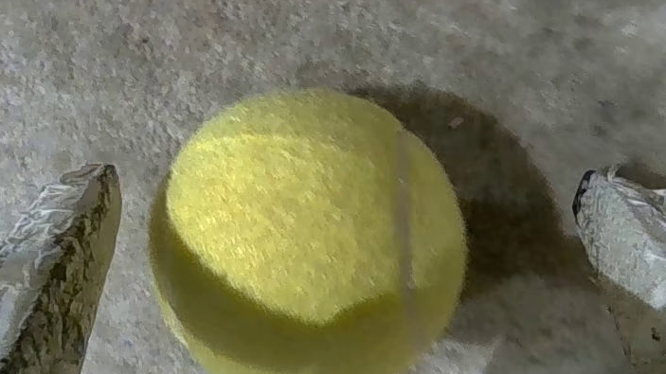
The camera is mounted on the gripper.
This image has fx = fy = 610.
camera-to-ball near column 309, row 243 distance ... 0.106 m
point-to-point distance the point at column 297, row 289–the ball near column 309, row 243 ... 0.008 m
closest between the point at column 390, row 304 and the point at column 117, row 79 ... The point at column 390, row 304
the point at column 461, row 196 distance to camera ... 0.148 m
the point at column 402, row 41 depth estimate ... 0.141 m
less depth (the point at column 297, row 289 vs the point at column 590, row 125) ... The point at column 297, row 289
distance from the point at column 402, row 41 to the point at column 123, row 93 ... 0.085 m
depth at the point at column 123, row 93 ... 0.177 m
